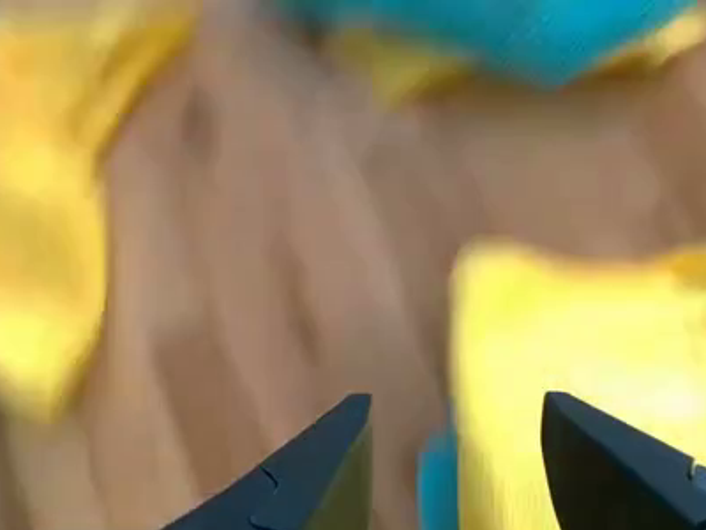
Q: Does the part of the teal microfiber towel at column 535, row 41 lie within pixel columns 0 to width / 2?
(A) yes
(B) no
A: (B)
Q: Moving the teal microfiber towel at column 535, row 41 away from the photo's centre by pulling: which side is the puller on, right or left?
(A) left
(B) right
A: (B)
